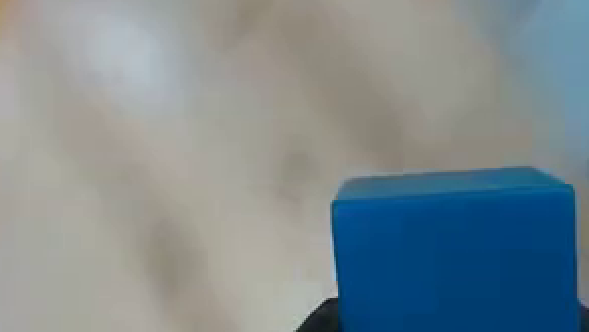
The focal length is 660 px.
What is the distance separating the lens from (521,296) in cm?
7.6

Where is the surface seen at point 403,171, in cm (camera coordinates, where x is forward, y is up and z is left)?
(27.3, -0.2, -4.6)

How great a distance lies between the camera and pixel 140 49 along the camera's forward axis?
0.32 m

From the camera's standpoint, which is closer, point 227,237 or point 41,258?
point 227,237

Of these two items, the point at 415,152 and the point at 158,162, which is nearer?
the point at 415,152

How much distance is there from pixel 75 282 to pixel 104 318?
21mm

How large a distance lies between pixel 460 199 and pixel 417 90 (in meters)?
0.21

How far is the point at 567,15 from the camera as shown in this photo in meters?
0.26

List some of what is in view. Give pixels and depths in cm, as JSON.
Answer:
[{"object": "blue cube", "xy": [456, 290], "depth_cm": 7.8}]

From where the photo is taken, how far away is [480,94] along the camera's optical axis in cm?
27.1

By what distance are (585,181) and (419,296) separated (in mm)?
200

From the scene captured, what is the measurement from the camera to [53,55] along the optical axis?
13.07 inches

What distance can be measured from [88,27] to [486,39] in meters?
0.18

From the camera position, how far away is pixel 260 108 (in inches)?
11.72

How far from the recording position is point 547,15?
266 mm

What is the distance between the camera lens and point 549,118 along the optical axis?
10.19 inches

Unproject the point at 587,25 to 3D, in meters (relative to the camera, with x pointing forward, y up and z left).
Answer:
(0.261, 0.059, -0.121)
